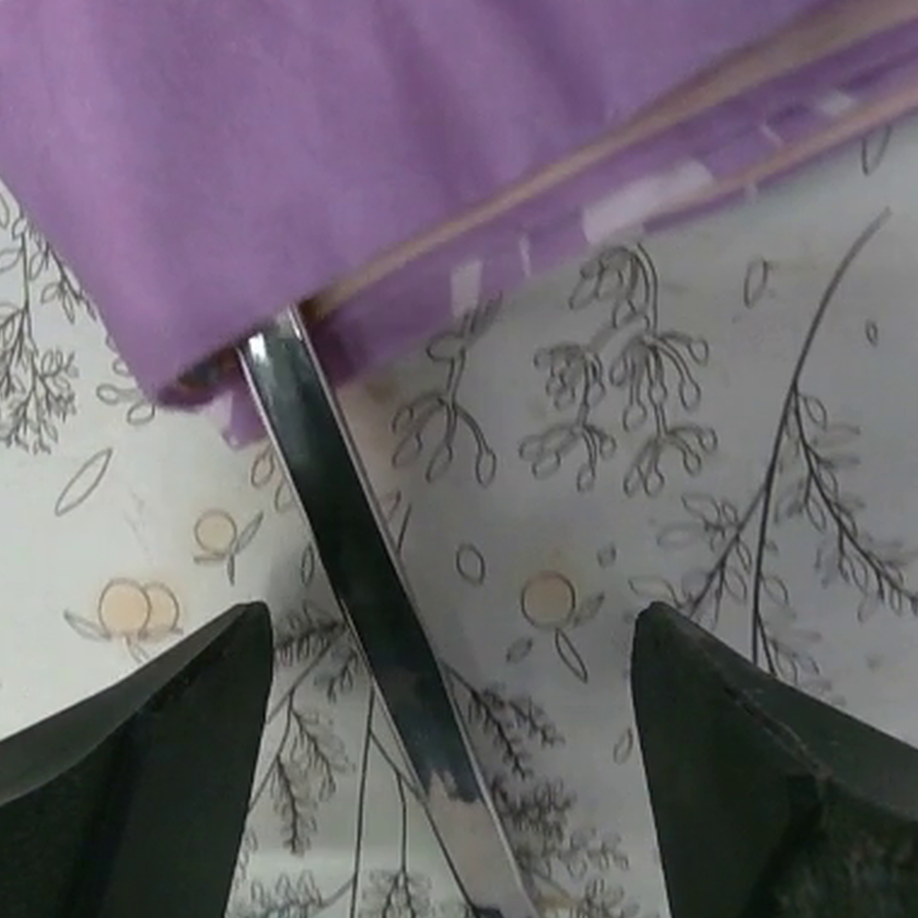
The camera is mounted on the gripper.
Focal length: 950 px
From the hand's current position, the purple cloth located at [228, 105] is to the left.
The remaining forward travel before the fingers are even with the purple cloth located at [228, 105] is 2.2 cm.
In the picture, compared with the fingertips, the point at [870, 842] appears lower.
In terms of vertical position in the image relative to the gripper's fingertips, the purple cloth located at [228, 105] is further up.
